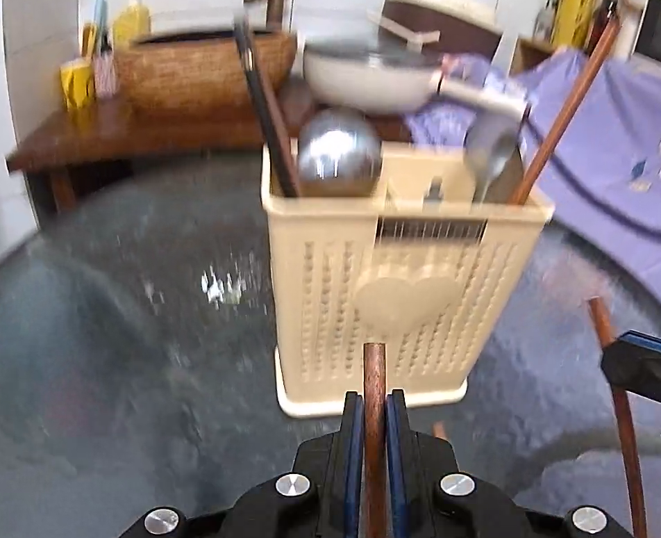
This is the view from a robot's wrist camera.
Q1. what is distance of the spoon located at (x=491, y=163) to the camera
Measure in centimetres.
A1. 21.7 cm

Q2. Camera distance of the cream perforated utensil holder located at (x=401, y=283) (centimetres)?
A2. 20.8 cm

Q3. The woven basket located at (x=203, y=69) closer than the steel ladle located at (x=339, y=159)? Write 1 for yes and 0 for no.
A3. 0

